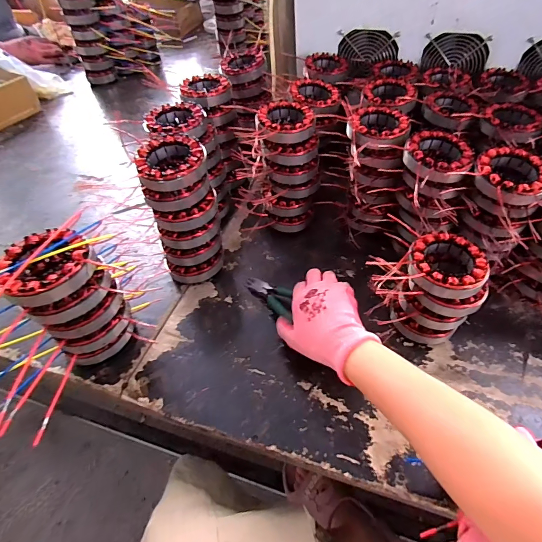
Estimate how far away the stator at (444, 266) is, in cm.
41.7
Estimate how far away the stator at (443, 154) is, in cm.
46.3
